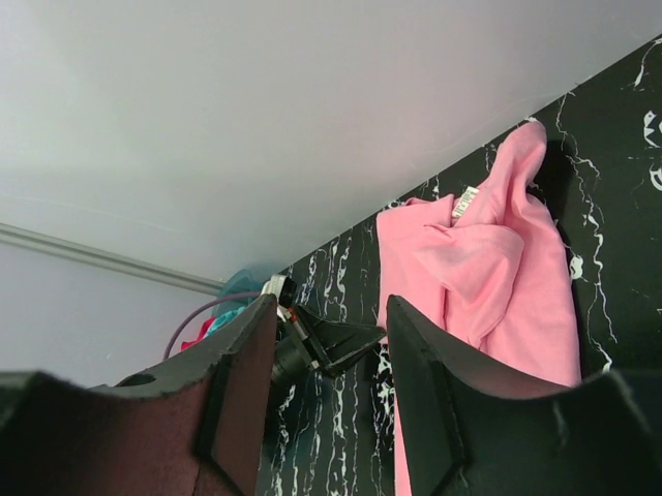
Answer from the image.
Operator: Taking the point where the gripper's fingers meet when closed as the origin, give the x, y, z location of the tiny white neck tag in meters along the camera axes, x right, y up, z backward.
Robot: 0.159, 0.088, -0.321
